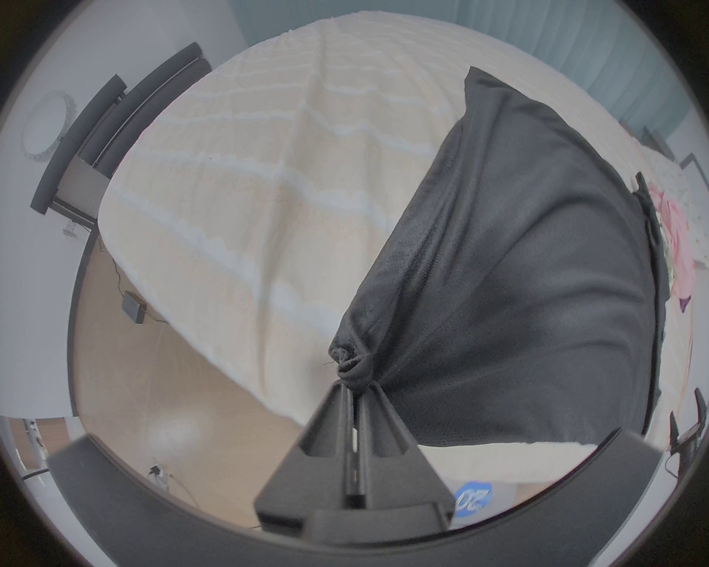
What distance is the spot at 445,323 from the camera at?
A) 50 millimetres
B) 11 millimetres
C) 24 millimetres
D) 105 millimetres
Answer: D
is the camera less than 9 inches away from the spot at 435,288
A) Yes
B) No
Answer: A
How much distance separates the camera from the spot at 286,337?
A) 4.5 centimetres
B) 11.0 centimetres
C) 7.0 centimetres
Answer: B
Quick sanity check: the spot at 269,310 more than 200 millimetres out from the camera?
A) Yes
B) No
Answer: B
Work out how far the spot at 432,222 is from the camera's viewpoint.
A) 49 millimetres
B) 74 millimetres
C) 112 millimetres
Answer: C
